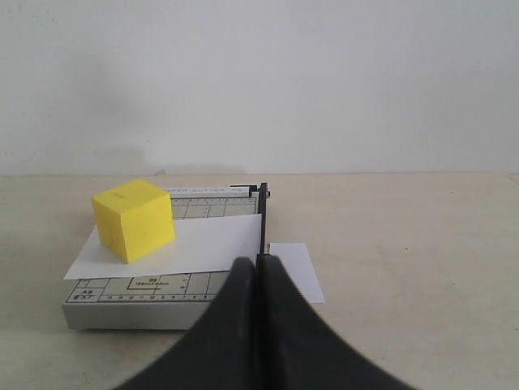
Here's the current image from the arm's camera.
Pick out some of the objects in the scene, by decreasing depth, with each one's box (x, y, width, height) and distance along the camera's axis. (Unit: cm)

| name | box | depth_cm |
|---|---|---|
| white paper sheet | [269, 243, 56, 60] | 47.8 |
| white paper sheet | [64, 214, 197, 66] | 45.5 |
| yellow cube | [92, 180, 83, 83] | 41.2 |

